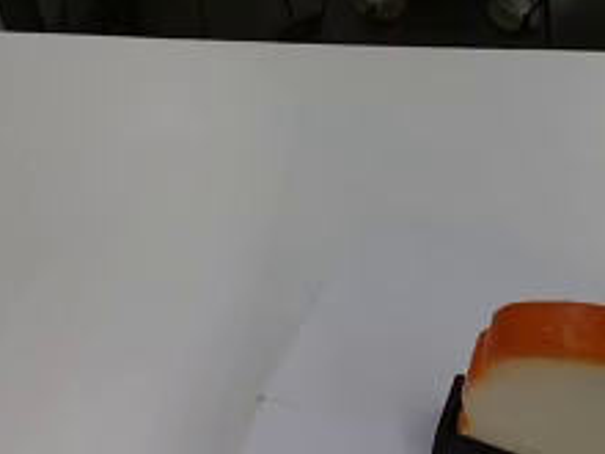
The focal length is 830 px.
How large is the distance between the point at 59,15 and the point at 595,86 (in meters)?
1.315

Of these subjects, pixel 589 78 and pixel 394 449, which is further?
pixel 589 78

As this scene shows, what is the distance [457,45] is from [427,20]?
0.117m

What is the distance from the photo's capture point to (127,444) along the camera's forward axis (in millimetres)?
496

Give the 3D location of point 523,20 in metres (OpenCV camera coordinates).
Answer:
(0.531, -0.495, 2.036)

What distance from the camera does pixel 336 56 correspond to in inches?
27.80

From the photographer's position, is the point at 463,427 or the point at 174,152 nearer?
the point at 463,427

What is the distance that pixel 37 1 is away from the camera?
1550mm

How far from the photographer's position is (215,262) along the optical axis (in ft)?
1.895

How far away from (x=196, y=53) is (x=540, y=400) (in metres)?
0.497

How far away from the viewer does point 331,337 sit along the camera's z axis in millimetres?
417

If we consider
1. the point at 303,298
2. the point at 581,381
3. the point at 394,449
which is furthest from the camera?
the point at 303,298

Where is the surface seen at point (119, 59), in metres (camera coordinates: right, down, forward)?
(-0.154, -0.141, 0.713)

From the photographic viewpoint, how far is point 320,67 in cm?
69.8

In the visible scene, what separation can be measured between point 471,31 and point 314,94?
1472mm

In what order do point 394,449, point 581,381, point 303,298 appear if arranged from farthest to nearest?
point 303,298, point 394,449, point 581,381

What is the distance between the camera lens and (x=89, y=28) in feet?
6.169

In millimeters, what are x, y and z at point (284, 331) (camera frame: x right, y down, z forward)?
(-12, 68, 541)

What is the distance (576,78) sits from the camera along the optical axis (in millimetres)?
678

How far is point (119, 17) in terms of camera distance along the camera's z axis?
1988mm

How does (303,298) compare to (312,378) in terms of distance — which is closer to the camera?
(312,378)

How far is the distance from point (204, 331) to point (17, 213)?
176mm

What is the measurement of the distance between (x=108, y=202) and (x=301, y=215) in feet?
0.467
